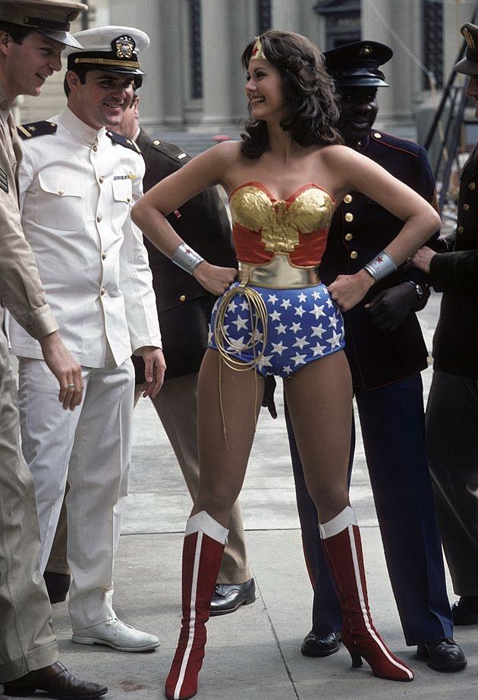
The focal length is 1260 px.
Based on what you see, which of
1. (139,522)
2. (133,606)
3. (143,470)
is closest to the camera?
(133,606)

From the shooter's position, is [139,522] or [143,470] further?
[143,470]

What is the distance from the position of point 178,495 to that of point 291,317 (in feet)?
9.14

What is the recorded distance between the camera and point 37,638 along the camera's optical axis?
372 cm

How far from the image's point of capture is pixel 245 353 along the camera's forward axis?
12.2ft

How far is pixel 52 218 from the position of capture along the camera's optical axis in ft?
13.2

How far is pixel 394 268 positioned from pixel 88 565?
1.45 meters

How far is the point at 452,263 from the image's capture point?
3.89 meters

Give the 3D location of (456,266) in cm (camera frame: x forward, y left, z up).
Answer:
(388, -67, 26)

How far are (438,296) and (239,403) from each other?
10.3 m

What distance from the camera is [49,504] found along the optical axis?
4.01 m

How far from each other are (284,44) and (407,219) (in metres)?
0.63

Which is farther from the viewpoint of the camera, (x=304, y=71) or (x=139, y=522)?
(x=139, y=522)

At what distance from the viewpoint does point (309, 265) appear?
3.72m

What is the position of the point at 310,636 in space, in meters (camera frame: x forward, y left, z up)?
(4.17, -0.24, -0.95)

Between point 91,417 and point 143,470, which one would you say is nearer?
point 91,417

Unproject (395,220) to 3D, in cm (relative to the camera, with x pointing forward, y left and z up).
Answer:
(403, -50, 41)

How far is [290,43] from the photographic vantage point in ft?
11.9

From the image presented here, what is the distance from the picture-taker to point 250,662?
4071 millimetres

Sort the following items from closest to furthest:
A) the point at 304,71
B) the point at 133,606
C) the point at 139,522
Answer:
the point at 304,71
the point at 133,606
the point at 139,522

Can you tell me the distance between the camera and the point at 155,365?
4.42 m

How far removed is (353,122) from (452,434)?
1111mm

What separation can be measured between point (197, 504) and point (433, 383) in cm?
105
